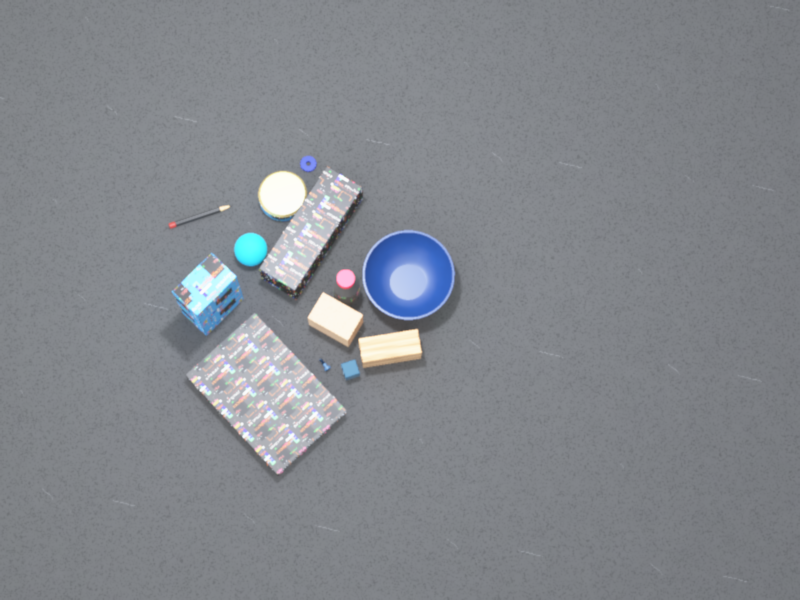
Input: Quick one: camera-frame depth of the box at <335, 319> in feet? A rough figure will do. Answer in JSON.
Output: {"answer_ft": 10}
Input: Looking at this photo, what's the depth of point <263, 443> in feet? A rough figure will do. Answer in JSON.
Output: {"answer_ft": 10}
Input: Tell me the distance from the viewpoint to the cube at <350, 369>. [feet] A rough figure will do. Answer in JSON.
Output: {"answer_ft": 10}
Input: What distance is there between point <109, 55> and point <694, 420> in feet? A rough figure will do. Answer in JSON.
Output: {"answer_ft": 4}
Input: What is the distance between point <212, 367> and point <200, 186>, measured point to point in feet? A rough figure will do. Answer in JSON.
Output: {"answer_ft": 1}
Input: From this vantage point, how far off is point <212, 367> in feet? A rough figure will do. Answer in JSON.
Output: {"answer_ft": 10}
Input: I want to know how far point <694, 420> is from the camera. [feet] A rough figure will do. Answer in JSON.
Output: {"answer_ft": 10}
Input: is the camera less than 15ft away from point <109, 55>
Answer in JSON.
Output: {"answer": true}
